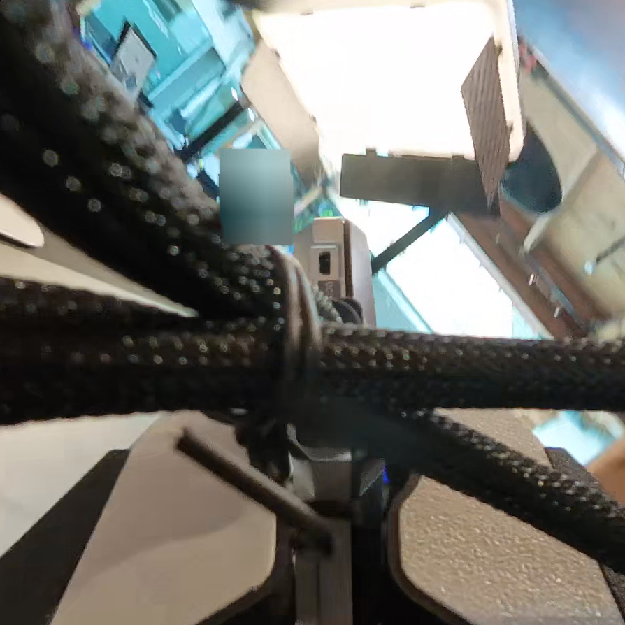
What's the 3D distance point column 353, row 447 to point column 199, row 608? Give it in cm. 2.7 cm
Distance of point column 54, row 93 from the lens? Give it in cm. 4.7 cm
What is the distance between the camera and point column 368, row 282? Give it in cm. 14.8 cm
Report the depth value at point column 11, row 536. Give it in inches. 6.4 in
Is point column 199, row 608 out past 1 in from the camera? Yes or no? yes
